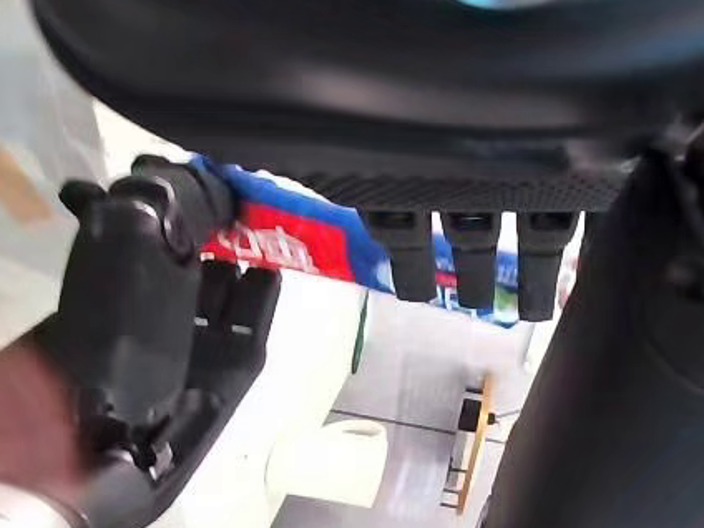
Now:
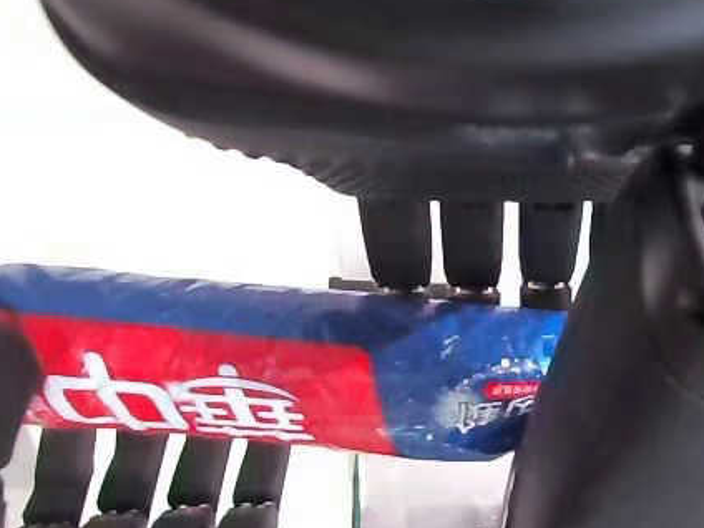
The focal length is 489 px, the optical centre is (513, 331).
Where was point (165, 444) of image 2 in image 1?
hidden
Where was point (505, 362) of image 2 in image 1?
hidden
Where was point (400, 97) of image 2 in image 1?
on the gripper
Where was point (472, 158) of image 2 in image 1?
on the gripper
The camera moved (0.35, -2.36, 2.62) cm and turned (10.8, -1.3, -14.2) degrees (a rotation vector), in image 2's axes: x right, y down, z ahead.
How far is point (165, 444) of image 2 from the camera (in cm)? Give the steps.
Same point in image 1: hidden, so can't triangulate
Estimated depth ≈ 78.3 cm
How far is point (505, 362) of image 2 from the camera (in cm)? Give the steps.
Same point in image 1: hidden, so can't triangulate
Estimated depth ≈ 11.8 cm
